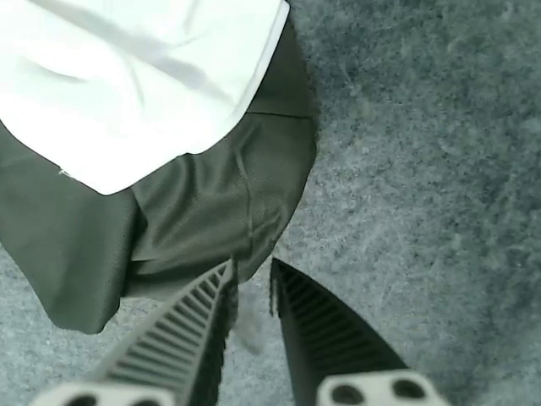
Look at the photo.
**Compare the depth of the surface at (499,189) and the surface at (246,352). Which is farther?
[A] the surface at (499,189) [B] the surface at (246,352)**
B

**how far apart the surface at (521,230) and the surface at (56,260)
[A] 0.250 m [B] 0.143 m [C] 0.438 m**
A

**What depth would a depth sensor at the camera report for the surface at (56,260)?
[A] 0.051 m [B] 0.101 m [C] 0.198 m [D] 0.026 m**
C

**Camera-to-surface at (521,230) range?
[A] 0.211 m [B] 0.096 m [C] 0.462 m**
A

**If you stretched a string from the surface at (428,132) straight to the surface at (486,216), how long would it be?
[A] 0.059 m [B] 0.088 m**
A

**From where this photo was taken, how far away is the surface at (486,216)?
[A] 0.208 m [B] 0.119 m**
A

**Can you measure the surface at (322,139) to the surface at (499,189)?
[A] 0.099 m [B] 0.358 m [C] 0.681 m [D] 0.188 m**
A

